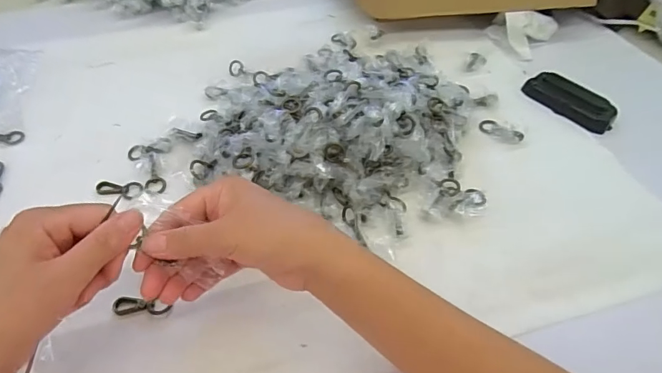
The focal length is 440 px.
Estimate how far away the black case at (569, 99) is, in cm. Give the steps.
Edges: (526, 80), (611, 127)
Real span ≈ 12.4 cm
Span in pixels = √((611 − 526)² + (127 − 80)²) = 97 px
Depth = focal length × real span ÷ span in pixels = 440 × 12.4 ÷ 97 = 56.2 cm
